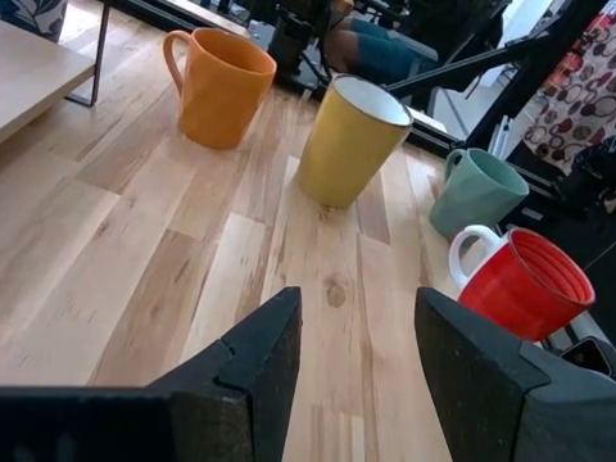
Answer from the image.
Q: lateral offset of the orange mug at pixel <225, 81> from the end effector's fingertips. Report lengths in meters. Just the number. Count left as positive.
0.108
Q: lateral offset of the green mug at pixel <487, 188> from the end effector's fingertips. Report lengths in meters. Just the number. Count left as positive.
-0.173
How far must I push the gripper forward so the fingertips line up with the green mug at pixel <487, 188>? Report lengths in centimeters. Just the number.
37.1
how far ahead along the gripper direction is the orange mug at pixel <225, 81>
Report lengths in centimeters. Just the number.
32.5
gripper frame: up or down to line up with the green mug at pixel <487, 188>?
down
